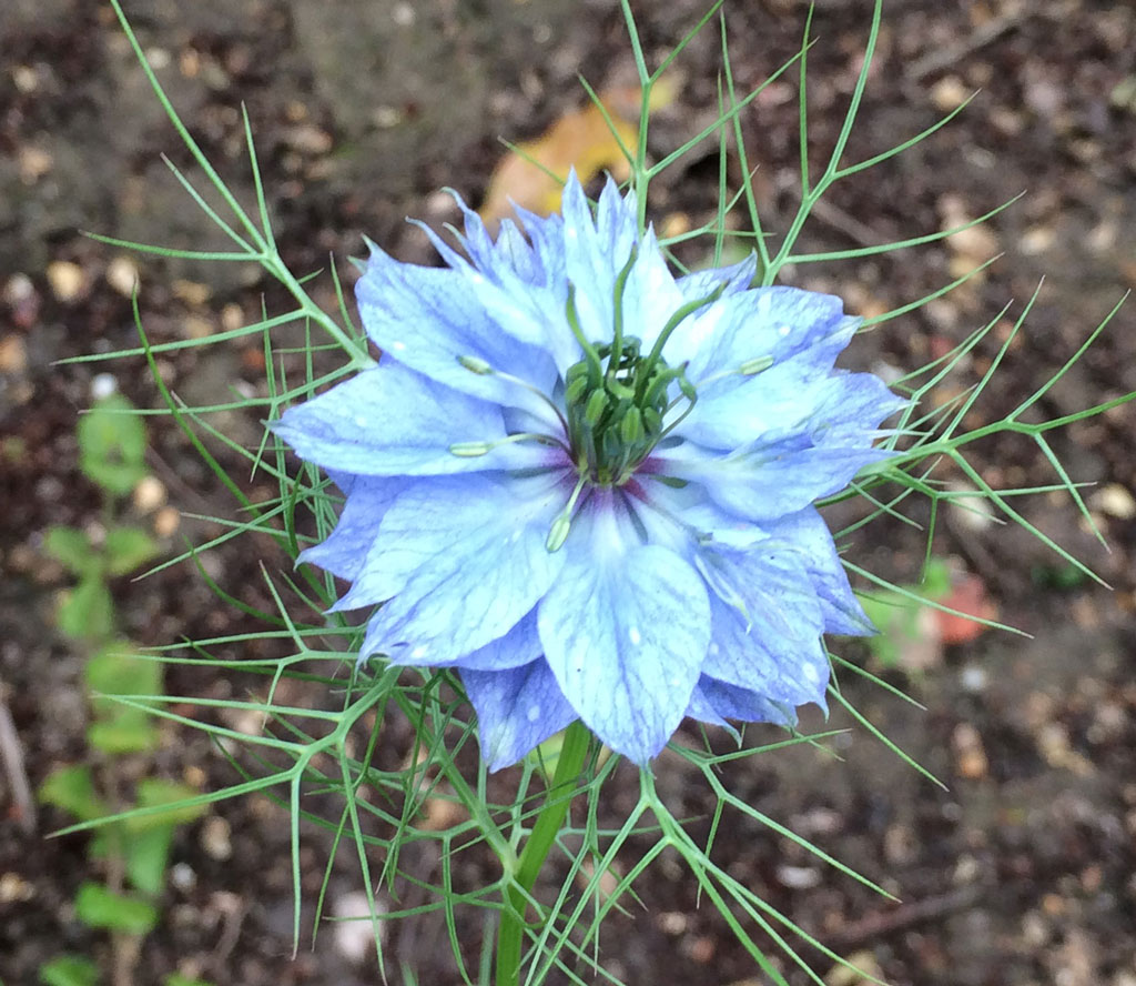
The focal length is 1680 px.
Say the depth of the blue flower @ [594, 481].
12 cm.
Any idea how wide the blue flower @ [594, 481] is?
4 cm.
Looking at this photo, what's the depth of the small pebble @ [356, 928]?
18 cm.
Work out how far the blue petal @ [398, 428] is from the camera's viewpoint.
11 cm.
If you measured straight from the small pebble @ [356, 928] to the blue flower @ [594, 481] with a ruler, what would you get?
9 cm.
